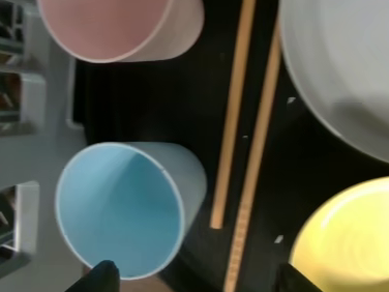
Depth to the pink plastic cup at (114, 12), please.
Around 19.8cm

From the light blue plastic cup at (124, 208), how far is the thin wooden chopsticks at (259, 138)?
Around 10.2cm

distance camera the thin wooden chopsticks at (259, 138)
Around 23.0cm

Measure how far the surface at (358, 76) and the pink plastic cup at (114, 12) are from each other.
Around 15.3cm

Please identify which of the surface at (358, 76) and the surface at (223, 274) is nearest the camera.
The surface at (358, 76)

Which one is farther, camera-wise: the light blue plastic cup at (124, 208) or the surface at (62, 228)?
The light blue plastic cup at (124, 208)

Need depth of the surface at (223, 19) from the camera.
Around 23.0cm

